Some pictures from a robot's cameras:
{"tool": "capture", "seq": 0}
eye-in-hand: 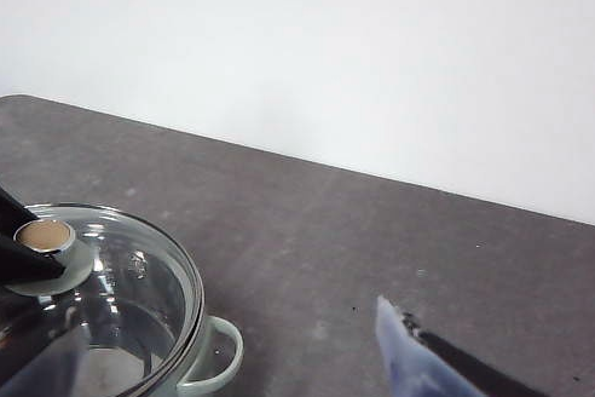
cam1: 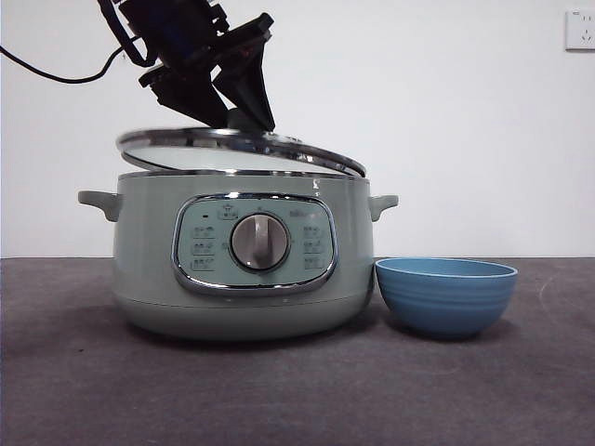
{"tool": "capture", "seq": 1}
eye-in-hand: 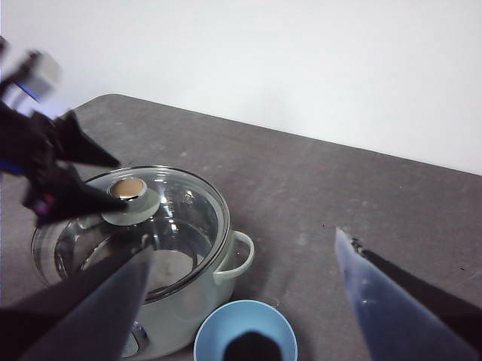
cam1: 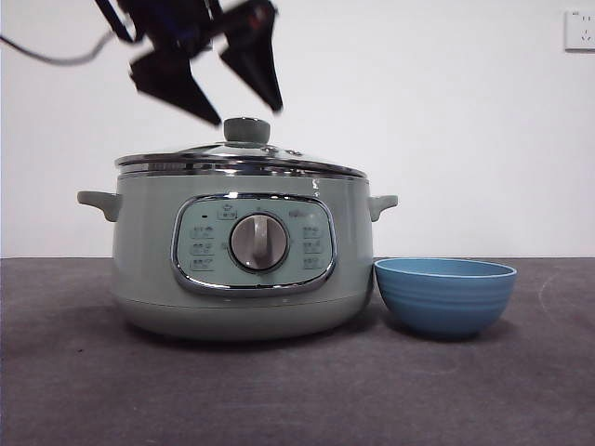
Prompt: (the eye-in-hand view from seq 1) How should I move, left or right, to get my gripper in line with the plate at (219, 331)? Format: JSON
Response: {"result": "left"}

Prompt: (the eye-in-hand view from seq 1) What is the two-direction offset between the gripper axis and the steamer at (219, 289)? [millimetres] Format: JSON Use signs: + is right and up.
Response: {"right_mm": -33, "up_mm": -205}

